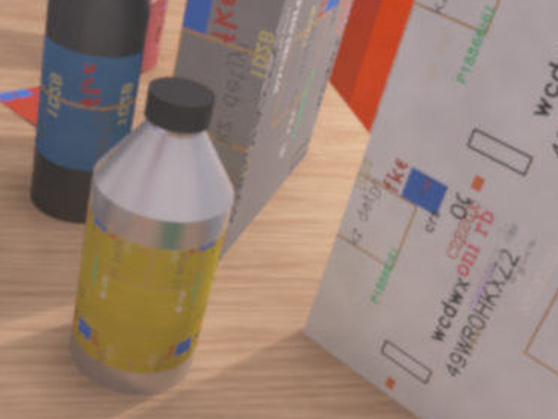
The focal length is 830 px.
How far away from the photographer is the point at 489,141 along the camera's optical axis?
0.383 meters

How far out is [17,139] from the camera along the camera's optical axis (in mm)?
597

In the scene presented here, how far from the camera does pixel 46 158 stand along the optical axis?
1.663 ft

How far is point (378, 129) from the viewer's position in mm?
417

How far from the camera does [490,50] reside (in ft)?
1.219

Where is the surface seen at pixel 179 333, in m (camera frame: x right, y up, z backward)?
(-0.049, -0.061, -0.400)

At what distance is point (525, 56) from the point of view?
363 mm

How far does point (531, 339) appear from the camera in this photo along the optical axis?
0.396 metres

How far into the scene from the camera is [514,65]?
367 millimetres

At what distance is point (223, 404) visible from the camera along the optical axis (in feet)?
1.382
